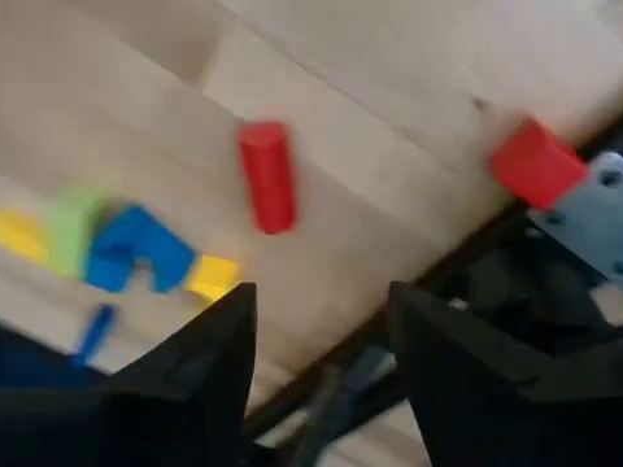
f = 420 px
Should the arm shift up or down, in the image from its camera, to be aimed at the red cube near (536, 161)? up
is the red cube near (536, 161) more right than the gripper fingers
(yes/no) Yes
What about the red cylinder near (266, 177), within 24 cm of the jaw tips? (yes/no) Yes
